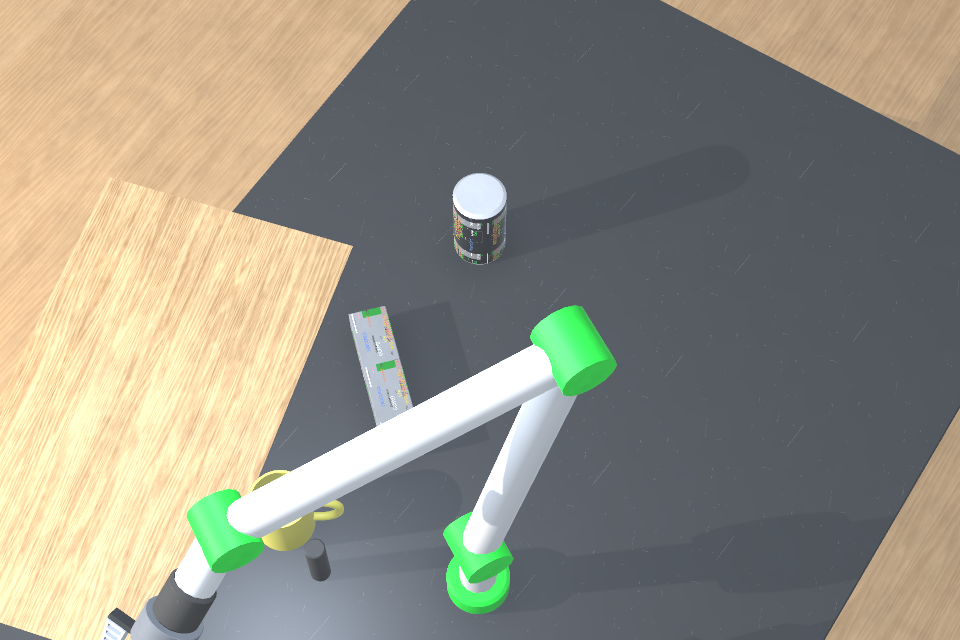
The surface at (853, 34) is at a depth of 3.09 meters.
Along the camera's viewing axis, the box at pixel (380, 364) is 2.06 meters out.
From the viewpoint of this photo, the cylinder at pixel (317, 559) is 1.91 meters away.
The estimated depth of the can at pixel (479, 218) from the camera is 2.06 meters.
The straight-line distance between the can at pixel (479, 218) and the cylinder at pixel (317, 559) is 0.46 meters.
